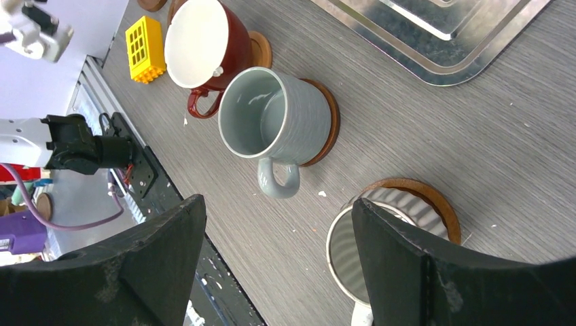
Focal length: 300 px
[request] Do we move right or left to line up with the grey-blue cup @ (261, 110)?
[reply] left
[request] How far left/right must the TCP travel to sit in line with the silver tray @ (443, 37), in mm? Leave out the unit. Use signs: + is left.
[reply] -157
[request] In the direction the gripper is pointing, how far off is the grey-blue cup, in mm? Leave out the unit.
[reply] 211
